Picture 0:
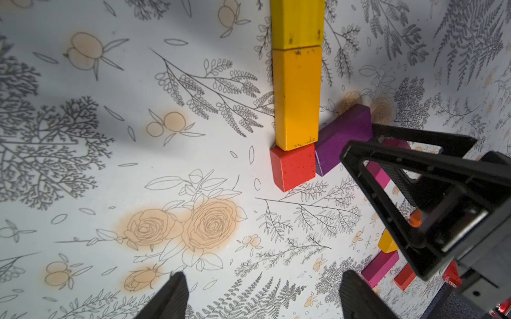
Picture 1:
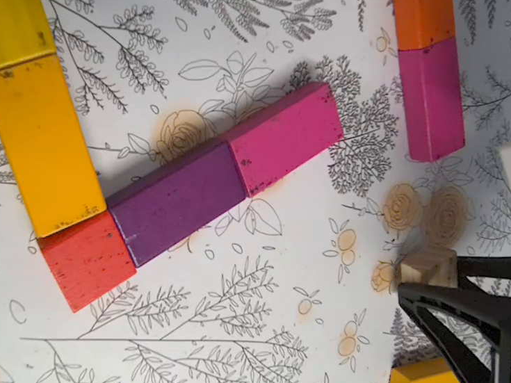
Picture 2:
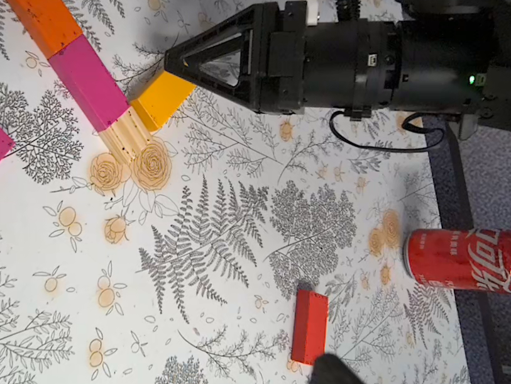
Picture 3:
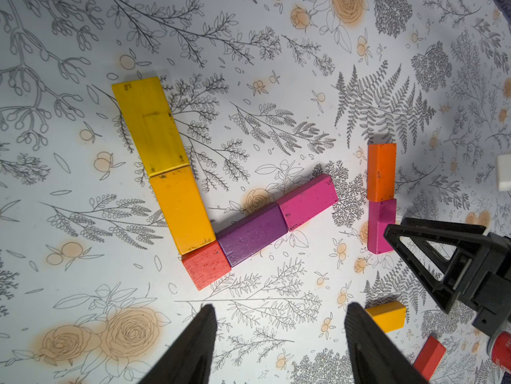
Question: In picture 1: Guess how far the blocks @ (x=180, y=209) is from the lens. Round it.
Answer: 20 cm

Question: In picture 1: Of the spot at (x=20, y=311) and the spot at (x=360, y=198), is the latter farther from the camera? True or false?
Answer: true

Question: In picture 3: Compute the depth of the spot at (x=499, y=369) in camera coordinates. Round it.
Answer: 42 cm

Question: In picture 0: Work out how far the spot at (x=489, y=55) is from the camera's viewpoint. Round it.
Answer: 26 cm

